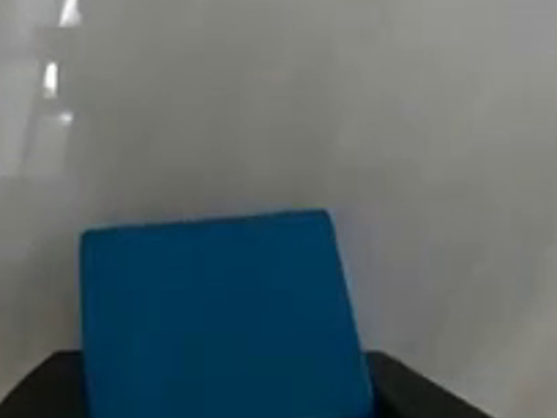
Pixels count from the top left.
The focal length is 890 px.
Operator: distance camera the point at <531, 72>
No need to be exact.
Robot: approx. 11 centimeters
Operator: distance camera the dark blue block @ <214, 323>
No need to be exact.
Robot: approx. 10 centimeters
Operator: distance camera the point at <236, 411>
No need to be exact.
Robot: approx. 9 centimeters
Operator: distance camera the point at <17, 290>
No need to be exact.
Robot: approx. 11 centimeters
